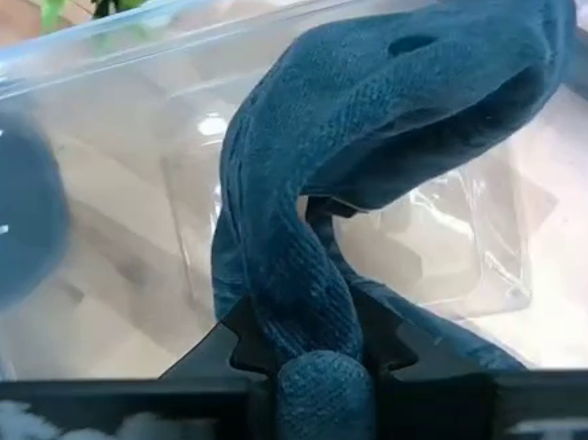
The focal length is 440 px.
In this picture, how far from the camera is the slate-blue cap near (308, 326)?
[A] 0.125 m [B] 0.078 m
B
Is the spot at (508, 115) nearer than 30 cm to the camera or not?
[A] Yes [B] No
A
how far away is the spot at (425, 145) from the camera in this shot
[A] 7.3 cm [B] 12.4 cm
B
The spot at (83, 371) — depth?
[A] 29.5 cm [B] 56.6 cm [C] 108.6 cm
A
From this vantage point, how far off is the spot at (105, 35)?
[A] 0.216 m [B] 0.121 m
B
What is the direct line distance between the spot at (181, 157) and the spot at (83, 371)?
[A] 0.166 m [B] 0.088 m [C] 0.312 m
A
